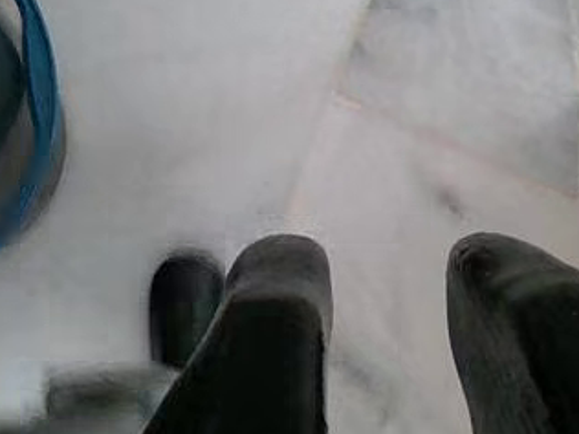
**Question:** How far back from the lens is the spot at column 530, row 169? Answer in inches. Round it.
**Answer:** 26 in, roughly.

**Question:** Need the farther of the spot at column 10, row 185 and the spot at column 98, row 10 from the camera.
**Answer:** The spot at column 98, row 10.

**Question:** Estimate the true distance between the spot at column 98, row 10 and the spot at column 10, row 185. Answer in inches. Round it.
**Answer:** Estimated: 10 in.

